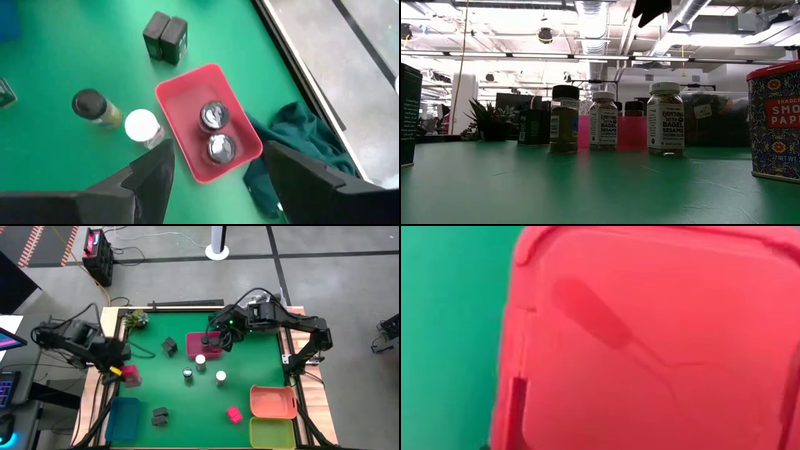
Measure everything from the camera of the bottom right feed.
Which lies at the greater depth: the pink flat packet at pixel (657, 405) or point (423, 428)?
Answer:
Point (423, 428)
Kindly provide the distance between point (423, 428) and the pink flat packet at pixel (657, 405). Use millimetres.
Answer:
302 millimetres
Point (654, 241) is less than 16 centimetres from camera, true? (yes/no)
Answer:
Yes
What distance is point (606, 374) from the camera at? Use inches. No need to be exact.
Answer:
3 inches
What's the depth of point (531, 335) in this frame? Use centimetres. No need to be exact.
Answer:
7 centimetres
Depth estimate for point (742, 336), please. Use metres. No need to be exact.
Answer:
0.07 metres
